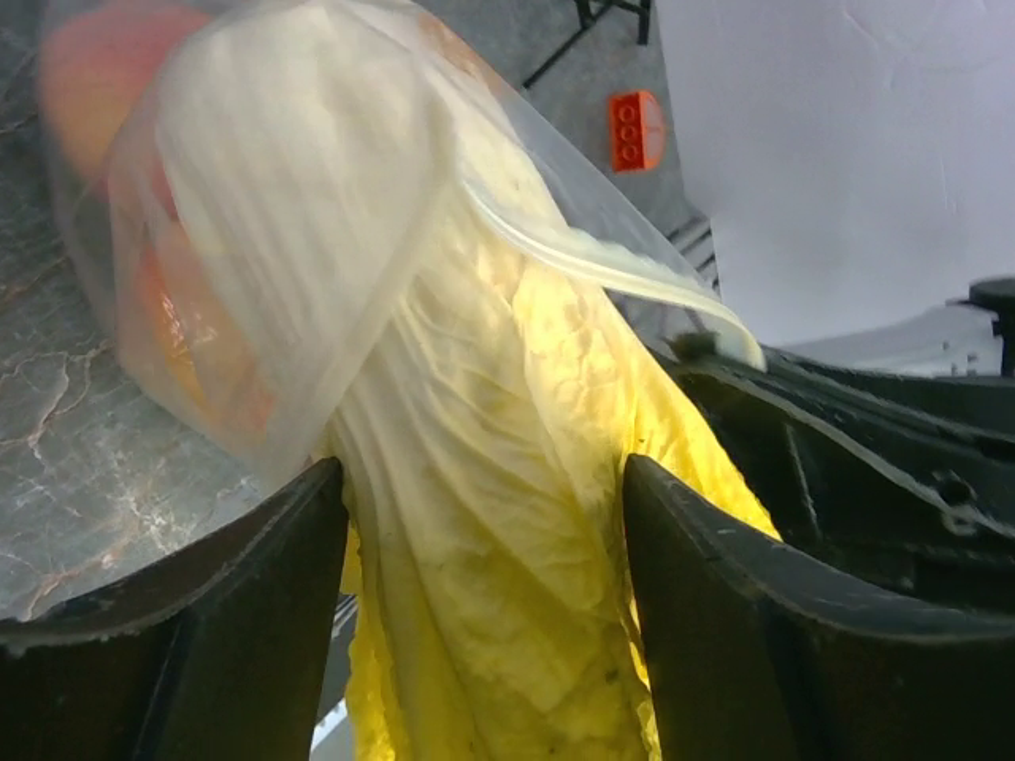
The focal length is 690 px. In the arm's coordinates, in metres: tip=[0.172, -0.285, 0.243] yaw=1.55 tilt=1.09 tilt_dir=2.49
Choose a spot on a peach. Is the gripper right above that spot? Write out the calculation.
Peach: at (105, 51)
Where the gripper would land: (484, 468)
Error right in the picture ≈ 0.005 m, ignoring height (the point only appears left of the landing spot because of the viewpoint)
Error up in the picture ≈ 0.146 m
Picture right, in the arm's axes = (cos(yaw), sin(yaw)) = (cos(1.55), sin(1.55)) = (0.021, 1.000)
Picture up, in the arm's axes = (-sin(yaw), cos(yaw)) = (-1.000, 0.021)
Move = error right * picture right + error up * picture up = 0.005 * (0.021, 1.000) + 0.146 * (-1.000, 0.021) = (-0.146, 0.008) m
Goal = tip + move = (0.172, -0.285) + (-0.146, 0.008) = (0.026, -0.277) m
Length of the move = sqrt((-0.146)^2 + 0.008^2) = 0.146 m
Lined up (within 0.02 m)? 0.146 >= 0.02, so no
